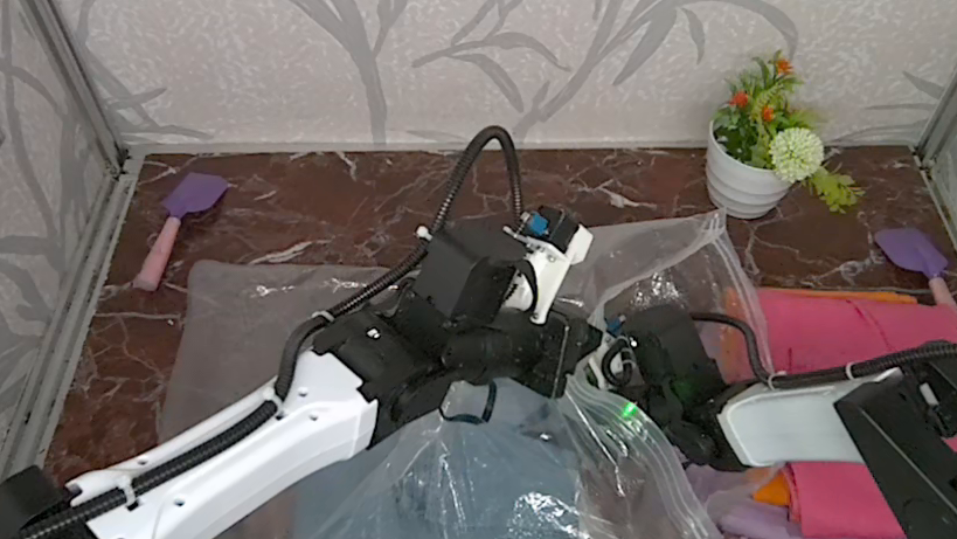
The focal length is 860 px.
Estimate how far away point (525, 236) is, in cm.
69.1
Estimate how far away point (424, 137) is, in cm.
125.9
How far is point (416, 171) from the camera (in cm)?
121.5
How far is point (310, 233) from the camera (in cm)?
115.0
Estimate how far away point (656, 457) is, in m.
0.76
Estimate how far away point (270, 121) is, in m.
1.24
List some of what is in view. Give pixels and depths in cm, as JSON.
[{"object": "white pot artificial plant", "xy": [763, 138], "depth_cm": 103.0}]
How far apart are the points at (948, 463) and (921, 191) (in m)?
0.78
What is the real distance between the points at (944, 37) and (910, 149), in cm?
17.7
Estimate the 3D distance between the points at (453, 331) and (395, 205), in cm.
58.7
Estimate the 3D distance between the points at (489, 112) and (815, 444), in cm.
72.1
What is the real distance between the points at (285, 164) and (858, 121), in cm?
83.0
